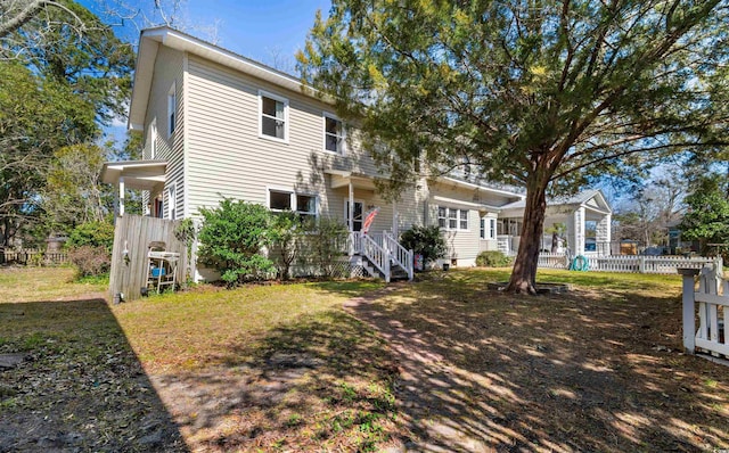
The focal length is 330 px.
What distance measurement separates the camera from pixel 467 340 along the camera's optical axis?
4535 millimetres

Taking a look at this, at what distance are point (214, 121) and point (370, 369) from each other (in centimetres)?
881

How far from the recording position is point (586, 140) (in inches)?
328

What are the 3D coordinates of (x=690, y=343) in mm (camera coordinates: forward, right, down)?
(3900, 3818, 1366)

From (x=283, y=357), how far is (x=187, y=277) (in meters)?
6.26

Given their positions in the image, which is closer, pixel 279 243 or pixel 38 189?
pixel 279 243

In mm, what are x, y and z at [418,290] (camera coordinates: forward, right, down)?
(8875, 1440, 1713)

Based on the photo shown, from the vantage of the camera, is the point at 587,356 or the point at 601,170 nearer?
the point at 587,356

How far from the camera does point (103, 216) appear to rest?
17.2 m

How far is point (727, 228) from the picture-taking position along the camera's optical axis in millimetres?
14852

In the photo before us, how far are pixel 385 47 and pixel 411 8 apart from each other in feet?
2.83

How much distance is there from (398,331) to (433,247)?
9.76 m

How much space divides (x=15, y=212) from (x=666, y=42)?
963 inches

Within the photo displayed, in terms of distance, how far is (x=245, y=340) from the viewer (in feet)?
14.4

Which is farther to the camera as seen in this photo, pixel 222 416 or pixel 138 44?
pixel 138 44

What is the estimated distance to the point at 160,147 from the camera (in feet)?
39.1

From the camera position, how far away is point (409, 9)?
20.2 ft

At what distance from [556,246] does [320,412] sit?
2124 cm

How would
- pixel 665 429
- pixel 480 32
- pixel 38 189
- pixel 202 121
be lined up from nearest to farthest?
1. pixel 665 429
2. pixel 480 32
3. pixel 202 121
4. pixel 38 189

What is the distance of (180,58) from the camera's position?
377 inches

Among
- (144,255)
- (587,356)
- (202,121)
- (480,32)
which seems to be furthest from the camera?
(202,121)

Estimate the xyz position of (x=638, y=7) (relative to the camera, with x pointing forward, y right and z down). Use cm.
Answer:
(504, 414, -331)

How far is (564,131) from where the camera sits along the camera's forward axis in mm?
6031
